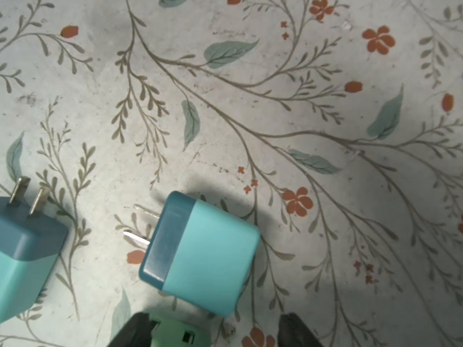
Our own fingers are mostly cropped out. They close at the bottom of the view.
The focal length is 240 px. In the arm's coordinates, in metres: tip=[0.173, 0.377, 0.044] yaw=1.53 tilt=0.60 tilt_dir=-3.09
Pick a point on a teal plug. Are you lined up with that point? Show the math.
Teal plug: pixel (3, 245)
Where the gripper would land if lowered straight down: (222, 319)
Offset right in the picture ≈ -0.098 m
Offset up in the picture ≈ 0.027 m
Picture right, in the arm's axes = (cos(yaw), sin(yaw)) = (cos(1.53), sin(1.53)) = (0.041, 0.999)
Picture up, in the arm's axes = (-sin(yaw), cos(yaw)) = (-0.999, 0.041)
Move = offset right × picture right + offset up × picture up = -0.098 × (0.041, 0.999) + 0.027 × (-0.999, 0.041) = (-0.031, -0.097) m
Target = tip + move = (0.173, 0.377) + (-0.031, -0.097) = (0.142, 0.280) m
Distance to move = √((-0.031)² + (-0.097)²) = 0.102 m
Lined up (within 0.02 m)? 0.102 ≥ 0.02, so no
